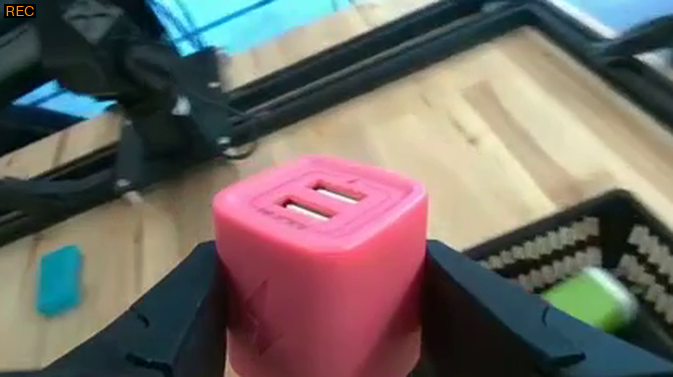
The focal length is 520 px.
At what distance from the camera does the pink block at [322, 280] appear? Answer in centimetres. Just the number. 8.2
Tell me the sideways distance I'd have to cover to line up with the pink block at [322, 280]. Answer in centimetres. left by 0.4
